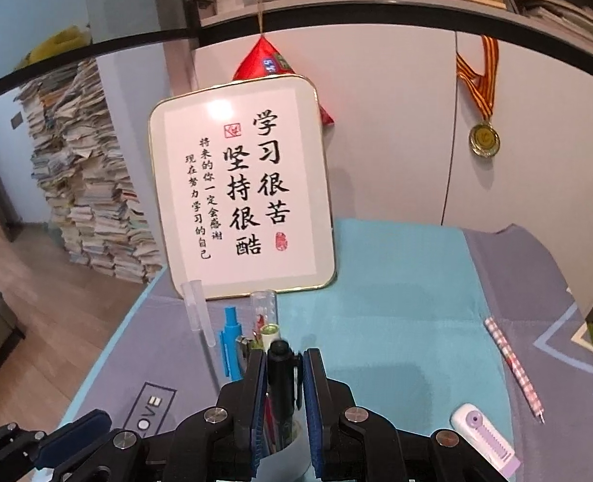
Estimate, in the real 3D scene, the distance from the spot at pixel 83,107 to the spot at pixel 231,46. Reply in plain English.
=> Around 0.592 meters, point to point.
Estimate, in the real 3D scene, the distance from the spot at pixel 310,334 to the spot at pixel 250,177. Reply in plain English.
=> It's about 0.175 meters.
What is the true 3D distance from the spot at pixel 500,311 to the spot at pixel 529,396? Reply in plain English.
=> It comes to 0.111 meters.
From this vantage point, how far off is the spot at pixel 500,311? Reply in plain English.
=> The spot at pixel 500,311 sits about 0.277 meters away.
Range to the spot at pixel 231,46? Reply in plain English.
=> Roughly 0.504 meters from the viewpoint.
